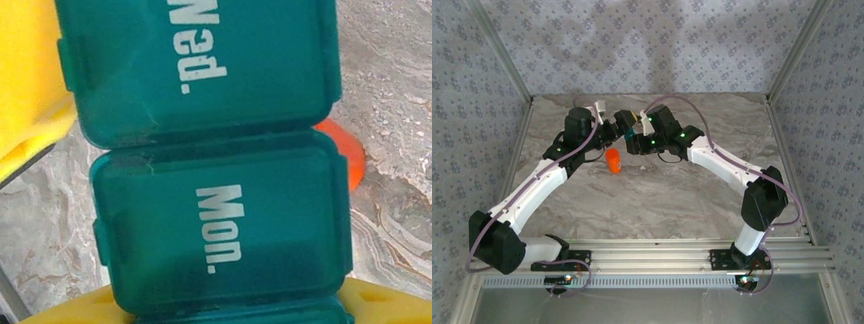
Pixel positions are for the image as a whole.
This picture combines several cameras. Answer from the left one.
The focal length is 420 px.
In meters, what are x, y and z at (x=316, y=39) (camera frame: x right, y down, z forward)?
(0.015, -0.018, 0.059)

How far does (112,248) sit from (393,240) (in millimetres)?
241

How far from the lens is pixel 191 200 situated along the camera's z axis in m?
0.066

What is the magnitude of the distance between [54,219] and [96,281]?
0.098 m

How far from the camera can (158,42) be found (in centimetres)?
6.0

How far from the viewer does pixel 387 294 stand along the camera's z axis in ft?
0.265

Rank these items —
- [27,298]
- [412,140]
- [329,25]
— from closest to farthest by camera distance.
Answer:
1. [329,25]
2. [412,140]
3. [27,298]

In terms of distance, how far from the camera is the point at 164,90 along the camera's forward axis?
0.062 m

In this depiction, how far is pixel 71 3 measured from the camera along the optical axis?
6.1cm

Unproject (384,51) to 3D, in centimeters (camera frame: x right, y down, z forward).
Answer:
(12.2, -8.0, 29.0)

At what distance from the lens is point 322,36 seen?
59 mm

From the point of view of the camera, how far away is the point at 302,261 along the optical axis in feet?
0.221

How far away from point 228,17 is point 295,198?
29 mm

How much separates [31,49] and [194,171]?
0.118 feet

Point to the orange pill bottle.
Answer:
[352,158]

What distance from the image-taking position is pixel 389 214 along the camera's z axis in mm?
271

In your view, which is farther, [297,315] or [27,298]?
[27,298]

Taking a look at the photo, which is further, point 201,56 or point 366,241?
point 366,241
